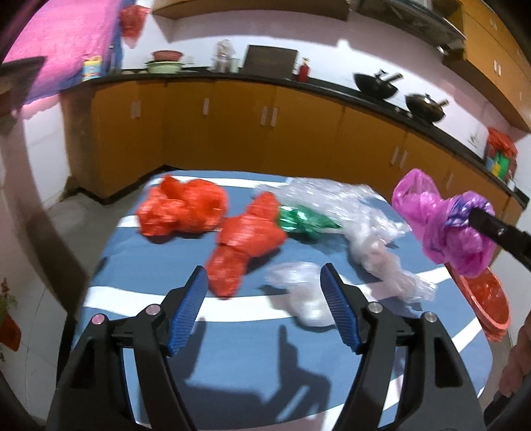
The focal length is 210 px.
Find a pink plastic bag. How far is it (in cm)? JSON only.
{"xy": [415, 205], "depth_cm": 17.3}
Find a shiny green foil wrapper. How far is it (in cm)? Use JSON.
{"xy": [299, 219], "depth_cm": 27.1}
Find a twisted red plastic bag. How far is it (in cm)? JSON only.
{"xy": [253, 234], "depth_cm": 20.2}
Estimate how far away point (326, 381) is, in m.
0.129
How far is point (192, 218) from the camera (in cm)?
23.2
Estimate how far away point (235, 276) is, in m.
0.188
